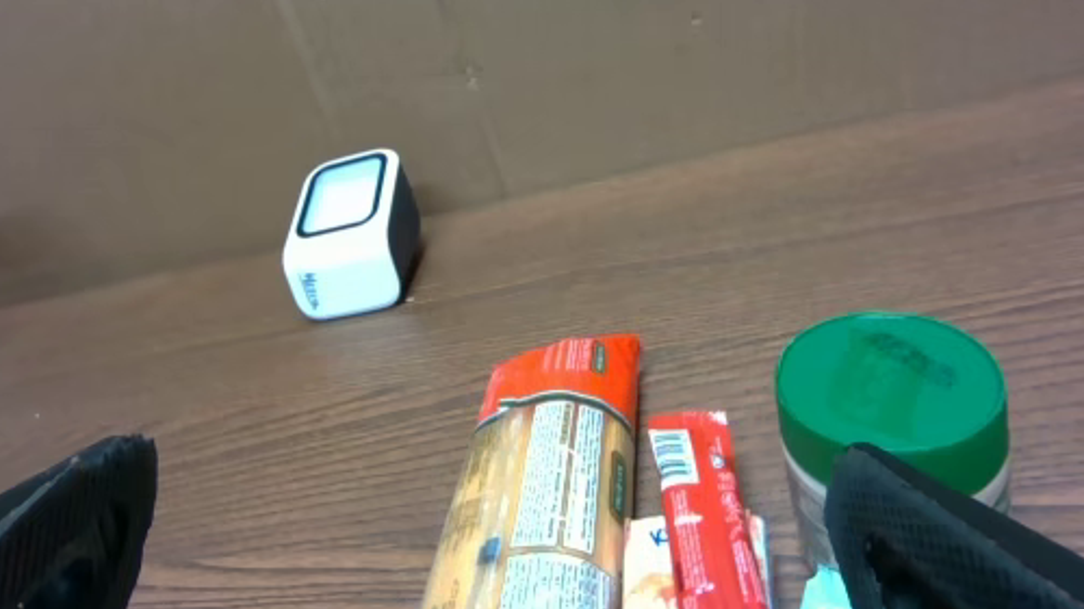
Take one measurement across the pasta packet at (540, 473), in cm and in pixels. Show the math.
Real size: about 7.8 cm
Endpoints: (462, 468), (633, 479)
Apparent size = sqrt((633 - 462)^2 + (479 - 468)^2) = 171 px
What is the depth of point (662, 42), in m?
0.578
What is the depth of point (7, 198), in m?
0.793
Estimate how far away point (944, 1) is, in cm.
52.5
